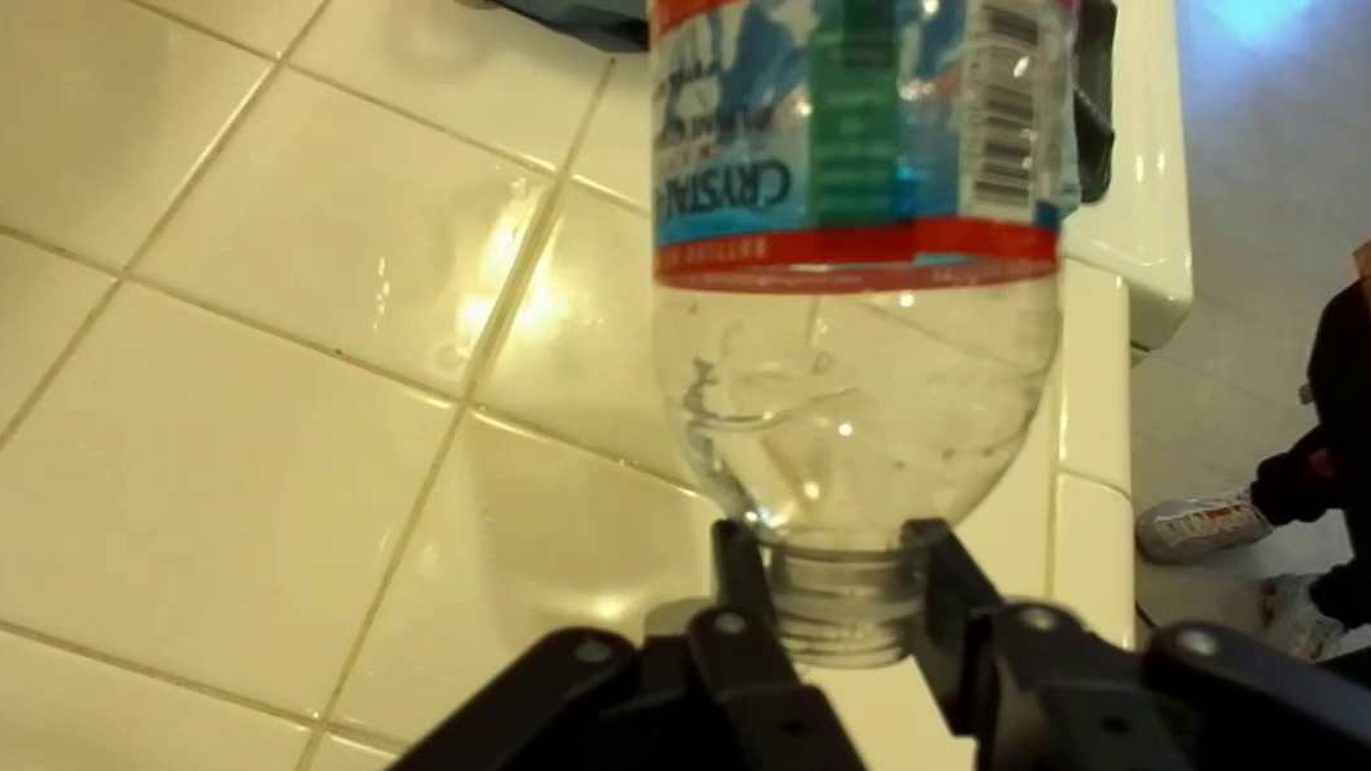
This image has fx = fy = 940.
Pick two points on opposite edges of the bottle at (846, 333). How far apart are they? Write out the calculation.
Real size ≈ 6.3 cm
Opposite edges: (654, 333), (1057, 333)
Size in the image = 1057 − 654 = 403 px
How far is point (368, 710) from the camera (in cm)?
26.0
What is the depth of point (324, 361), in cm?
30.5
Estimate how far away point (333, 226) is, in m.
0.331
